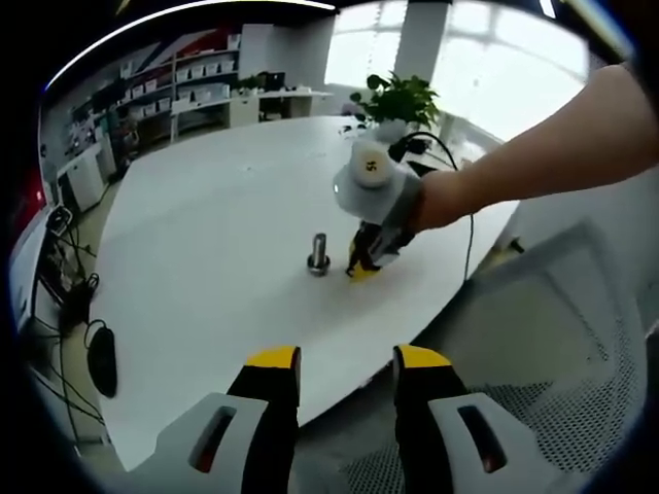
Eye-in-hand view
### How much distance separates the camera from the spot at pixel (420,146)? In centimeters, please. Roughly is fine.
87 centimeters

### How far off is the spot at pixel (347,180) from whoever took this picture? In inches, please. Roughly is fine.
8 inches

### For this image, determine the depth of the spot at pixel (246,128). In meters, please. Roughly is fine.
0.89 meters

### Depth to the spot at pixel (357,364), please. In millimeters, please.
243 millimeters

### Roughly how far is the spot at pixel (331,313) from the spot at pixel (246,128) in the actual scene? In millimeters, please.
1036 millimeters

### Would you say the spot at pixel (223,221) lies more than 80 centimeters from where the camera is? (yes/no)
No

